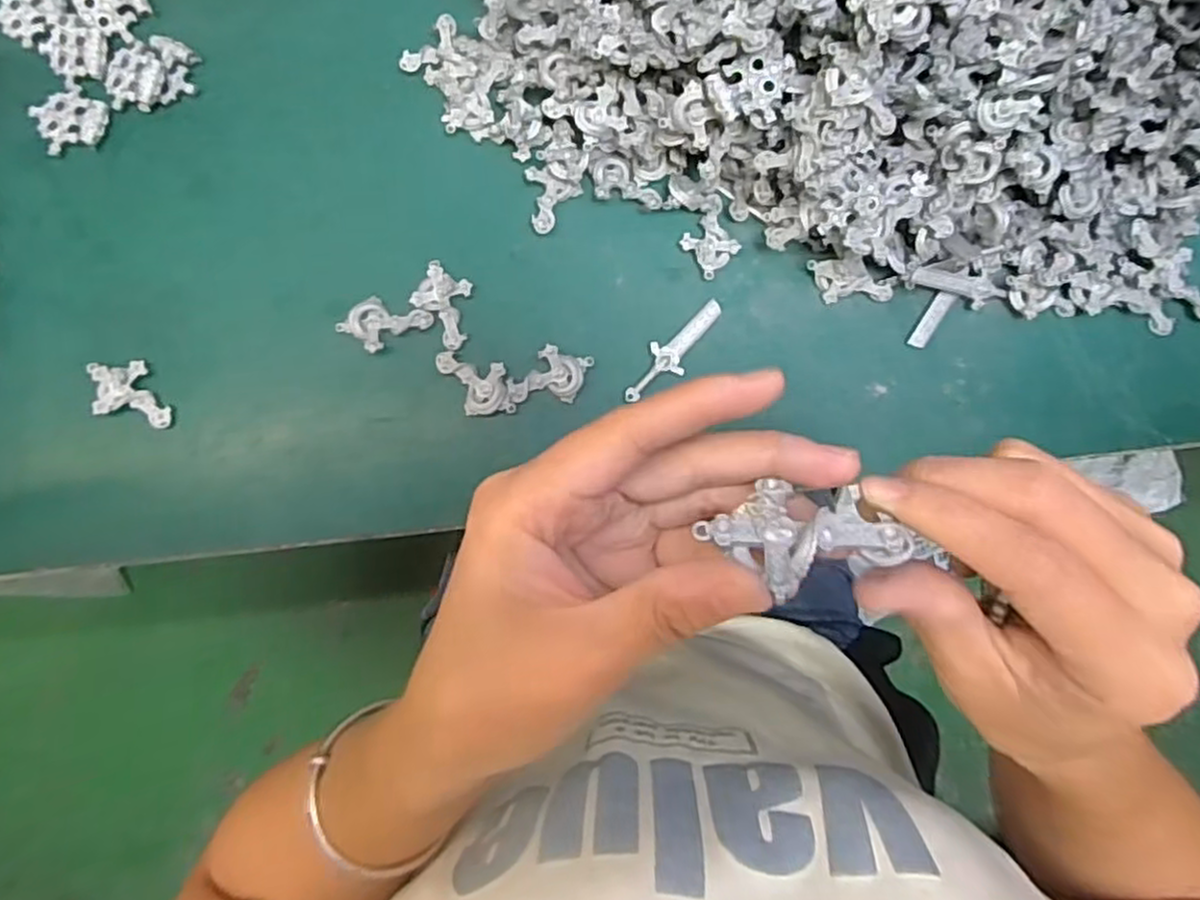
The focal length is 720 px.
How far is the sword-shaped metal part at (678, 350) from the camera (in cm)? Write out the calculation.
Endpoints: (716, 300), (626, 403)
True span ≈ 7.9 cm
Span in pixels = √((716 − 626)² + (403 − 300)²) = 137 px
Depth = focal length × true span / span in pixels = 720 × 7.9 / 137 = 41.5 cm
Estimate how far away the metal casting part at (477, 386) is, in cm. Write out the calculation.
Endpoints: (436, 368), (506, 368)
True span ≈ 4.0 cm
Span in pixels = 506 − 436 = 70 px
Depth = focal length × true span / span in pixels = 720 × 4.0 / 70 = 41.1 cm
